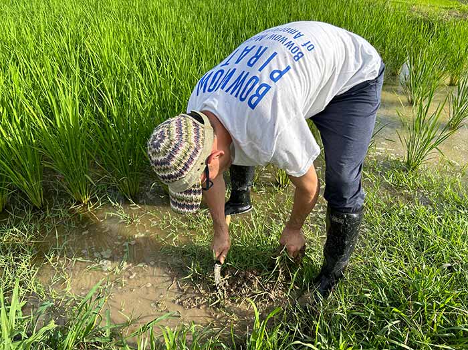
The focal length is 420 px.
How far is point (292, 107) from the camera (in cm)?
127.5
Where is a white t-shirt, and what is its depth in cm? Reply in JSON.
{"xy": [282, 89], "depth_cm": 127.4}
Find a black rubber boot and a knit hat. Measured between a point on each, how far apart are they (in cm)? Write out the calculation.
Black rubber boot: pixel (337, 248), depth ≈ 158.9 cm
Knit hat: pixel (181, 157), depth ≈ 118.7 cm
Gap in the image plane ≈ 63.0 cm
Depth gap = 158.9 - 118.7 = 40.2 cm
Straight-line distance = √(gap in the image plane² + depth gap²) = √(63.0² + 40.2²) = 74.7 cm
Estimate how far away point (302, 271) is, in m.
1.78
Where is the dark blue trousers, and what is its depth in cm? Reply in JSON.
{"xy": [339, 144], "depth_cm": 147.0}
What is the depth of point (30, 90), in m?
2.01
